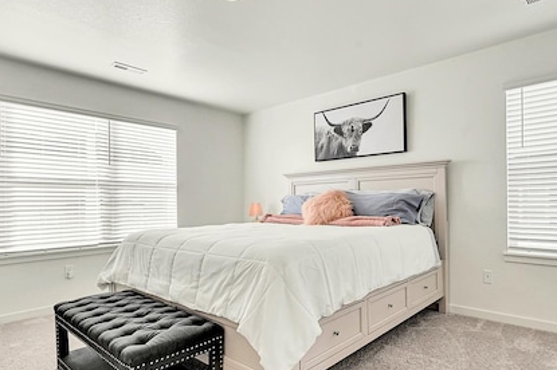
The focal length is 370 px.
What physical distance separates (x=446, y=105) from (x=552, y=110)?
2.93 feet

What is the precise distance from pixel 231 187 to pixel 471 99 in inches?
135

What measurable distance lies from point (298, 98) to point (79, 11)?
2.62 m

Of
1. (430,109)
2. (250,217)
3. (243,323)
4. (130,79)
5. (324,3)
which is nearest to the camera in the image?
(243,323)

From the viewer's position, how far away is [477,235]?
314cm

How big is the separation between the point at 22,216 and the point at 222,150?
8.02 feet

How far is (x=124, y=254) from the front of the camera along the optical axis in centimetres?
293

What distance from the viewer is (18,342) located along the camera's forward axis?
3.04 metres

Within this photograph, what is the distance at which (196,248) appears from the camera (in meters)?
2.30

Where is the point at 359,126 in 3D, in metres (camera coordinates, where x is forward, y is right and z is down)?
(4.11, 0.94, -0.66)

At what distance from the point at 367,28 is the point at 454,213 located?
184 cm

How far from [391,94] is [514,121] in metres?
1.27

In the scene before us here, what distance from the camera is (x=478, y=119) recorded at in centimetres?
318

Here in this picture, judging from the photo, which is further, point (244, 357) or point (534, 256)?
point (534, 256)

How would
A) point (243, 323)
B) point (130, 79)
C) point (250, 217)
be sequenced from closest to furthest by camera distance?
point (243, 323) < point (130, 79) < point (250, 217)

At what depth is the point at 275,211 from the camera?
17.0ft

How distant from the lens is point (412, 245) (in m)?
2.83

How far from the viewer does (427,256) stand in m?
3.01

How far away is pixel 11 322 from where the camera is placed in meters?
3.55

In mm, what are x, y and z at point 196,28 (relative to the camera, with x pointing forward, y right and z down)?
(2966, -607, -1195)

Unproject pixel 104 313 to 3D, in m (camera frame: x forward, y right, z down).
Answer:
(2.27, -1.02, 0.77)

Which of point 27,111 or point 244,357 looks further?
point 27,111

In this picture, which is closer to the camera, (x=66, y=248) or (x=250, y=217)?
(x=66, y=248)
